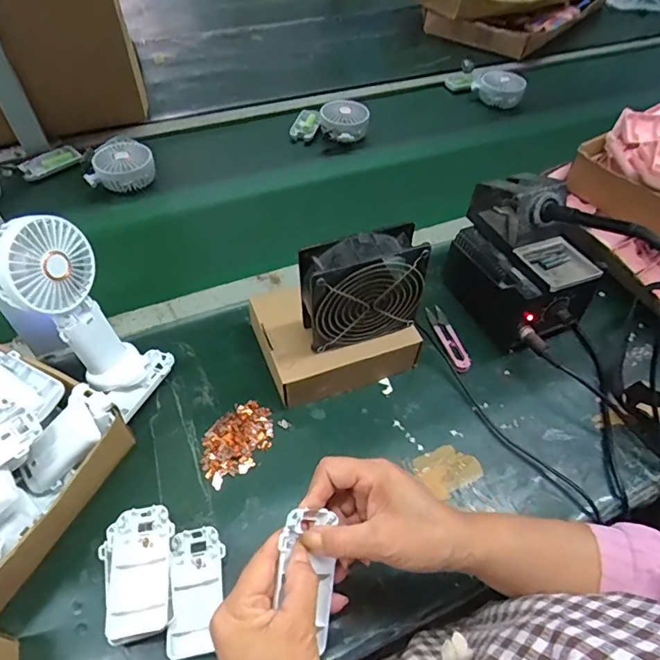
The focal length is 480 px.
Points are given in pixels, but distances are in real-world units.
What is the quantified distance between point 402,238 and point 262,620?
338 mm

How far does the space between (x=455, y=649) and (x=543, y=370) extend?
1.113ft

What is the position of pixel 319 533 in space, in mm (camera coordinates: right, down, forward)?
(-7, 146, 343)

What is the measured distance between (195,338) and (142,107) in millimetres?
539

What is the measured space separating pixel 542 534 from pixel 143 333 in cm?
46.0

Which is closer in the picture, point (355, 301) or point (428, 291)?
point (355, 301)

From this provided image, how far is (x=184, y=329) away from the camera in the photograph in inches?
23.04

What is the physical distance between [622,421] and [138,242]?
0.777 meters

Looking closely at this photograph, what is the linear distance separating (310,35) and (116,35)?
0.583 metres

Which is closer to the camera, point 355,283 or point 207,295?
point 355,283

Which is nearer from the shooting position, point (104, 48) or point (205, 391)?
point (205, 391)

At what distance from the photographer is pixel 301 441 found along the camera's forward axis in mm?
504

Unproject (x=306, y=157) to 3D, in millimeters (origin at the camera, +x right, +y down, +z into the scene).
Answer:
(-43, -323, 895)

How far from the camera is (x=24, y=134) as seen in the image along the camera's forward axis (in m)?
0.786

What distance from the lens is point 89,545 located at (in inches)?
17.25

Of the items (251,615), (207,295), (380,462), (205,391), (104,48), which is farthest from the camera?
(104,48)

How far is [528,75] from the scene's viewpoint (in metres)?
1.098

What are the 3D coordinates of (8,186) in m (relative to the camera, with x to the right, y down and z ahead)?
(-0.507, -0.227, 0.756)

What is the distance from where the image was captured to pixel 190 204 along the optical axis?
875 millimetres

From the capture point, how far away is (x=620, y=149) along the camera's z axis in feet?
2.096

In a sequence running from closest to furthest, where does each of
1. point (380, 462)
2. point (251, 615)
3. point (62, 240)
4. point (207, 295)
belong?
1. point (251, 615)
2. point (380, 462)
3. point (62, 240)
4. point (207, 295)

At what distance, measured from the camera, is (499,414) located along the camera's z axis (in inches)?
20.67

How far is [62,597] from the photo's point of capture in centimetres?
41.0
